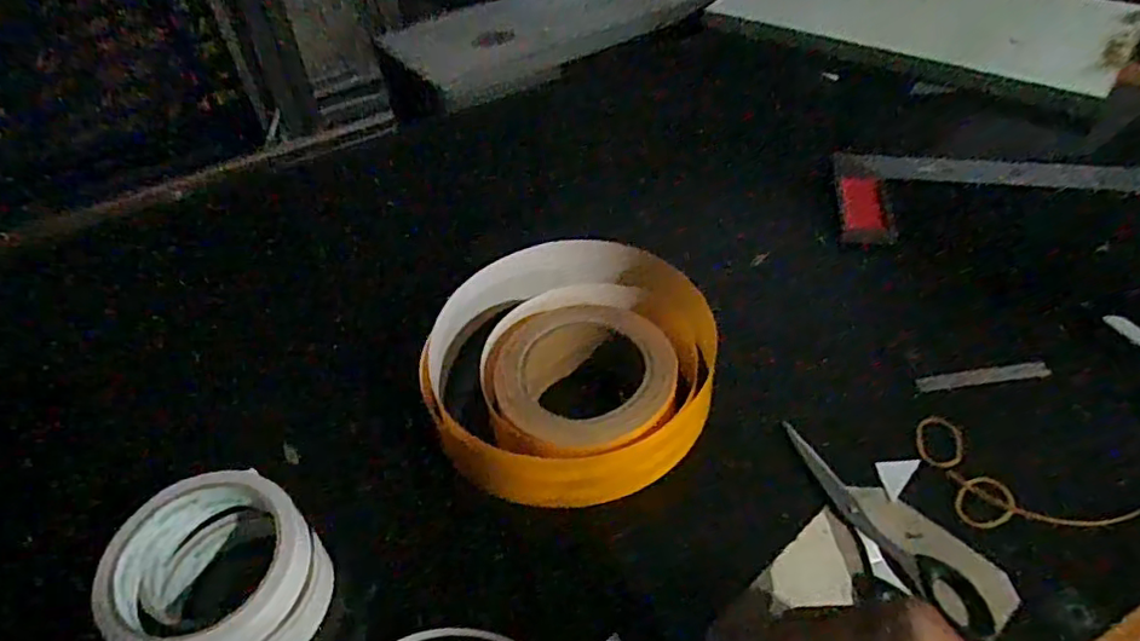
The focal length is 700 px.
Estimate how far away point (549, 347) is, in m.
0.442
